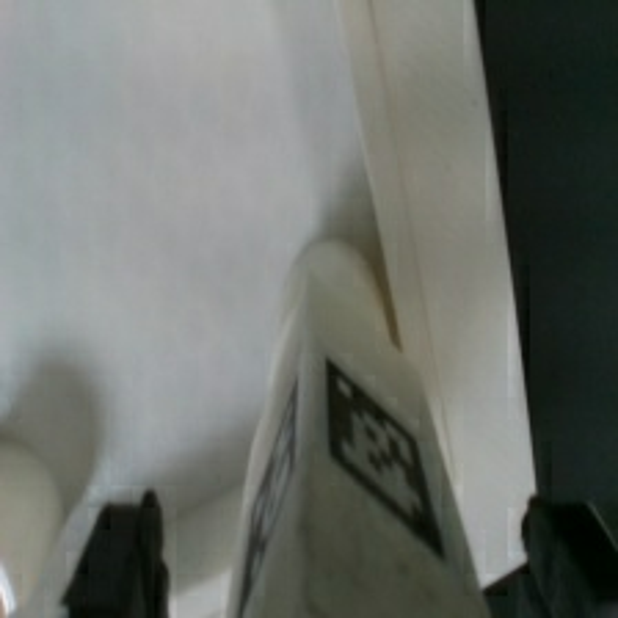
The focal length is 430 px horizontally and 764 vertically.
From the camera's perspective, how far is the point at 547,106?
12.4 cm

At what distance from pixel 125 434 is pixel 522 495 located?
121 millimetres

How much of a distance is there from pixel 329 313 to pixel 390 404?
0.072 feet

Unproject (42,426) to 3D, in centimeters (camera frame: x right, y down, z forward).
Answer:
(-9.0, 2.3, 14.5)

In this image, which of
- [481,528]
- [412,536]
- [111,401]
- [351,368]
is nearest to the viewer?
[412,536]

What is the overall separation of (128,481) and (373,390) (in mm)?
101

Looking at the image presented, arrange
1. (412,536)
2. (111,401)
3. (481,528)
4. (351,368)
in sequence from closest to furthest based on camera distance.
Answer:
1. (412,536)
2. (351,368)
3. (481,528)
4. (111,401)

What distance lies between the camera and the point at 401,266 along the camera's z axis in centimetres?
10.5

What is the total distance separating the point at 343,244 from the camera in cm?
13.0

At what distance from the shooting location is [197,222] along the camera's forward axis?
0.131m

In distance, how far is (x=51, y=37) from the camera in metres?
0.121

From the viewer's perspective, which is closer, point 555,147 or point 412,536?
point 412,536

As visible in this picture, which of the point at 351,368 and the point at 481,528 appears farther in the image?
the point at 481,528

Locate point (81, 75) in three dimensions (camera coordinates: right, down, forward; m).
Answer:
(-0.065, -0.036, 0.123)

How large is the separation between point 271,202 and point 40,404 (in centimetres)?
8.6

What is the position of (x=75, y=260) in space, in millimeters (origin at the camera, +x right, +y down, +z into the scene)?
(-73, -7, 134)

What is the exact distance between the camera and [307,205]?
12.9 cm

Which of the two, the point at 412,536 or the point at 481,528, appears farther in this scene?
the point at 481,528

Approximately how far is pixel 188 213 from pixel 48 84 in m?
0.043

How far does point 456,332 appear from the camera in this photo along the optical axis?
0.352 feet

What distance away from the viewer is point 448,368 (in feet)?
0.360

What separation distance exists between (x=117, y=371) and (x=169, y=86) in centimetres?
5.5

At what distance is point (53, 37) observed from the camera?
121 mm
